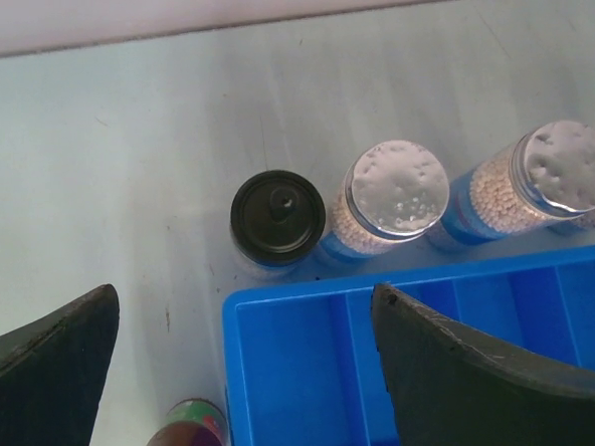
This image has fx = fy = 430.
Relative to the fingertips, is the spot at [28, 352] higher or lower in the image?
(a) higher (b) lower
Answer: b
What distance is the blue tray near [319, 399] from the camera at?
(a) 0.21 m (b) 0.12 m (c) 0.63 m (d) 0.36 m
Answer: d
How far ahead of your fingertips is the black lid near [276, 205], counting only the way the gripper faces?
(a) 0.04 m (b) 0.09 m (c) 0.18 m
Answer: b
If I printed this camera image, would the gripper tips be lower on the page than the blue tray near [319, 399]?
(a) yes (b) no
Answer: b
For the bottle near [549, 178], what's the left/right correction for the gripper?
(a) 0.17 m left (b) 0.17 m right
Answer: b
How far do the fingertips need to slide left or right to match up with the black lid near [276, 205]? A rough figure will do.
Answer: 0.02 m right
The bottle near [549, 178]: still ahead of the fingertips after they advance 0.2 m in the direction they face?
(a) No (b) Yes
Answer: a
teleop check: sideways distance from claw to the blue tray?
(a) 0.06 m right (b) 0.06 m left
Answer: a
